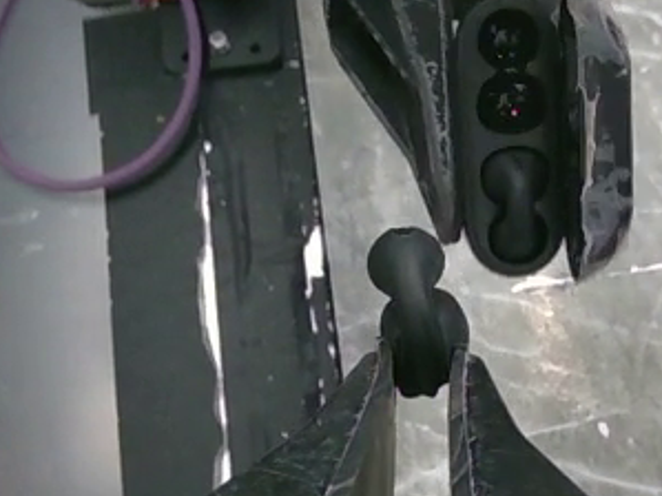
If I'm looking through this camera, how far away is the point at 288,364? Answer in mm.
474 mm
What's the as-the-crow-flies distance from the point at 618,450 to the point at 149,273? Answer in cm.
27.2 cm
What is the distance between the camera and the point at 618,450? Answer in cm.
44.5 cm
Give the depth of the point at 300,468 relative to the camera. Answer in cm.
9.5 cm
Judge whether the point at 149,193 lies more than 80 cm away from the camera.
nope
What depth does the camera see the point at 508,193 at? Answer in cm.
20.4 cm
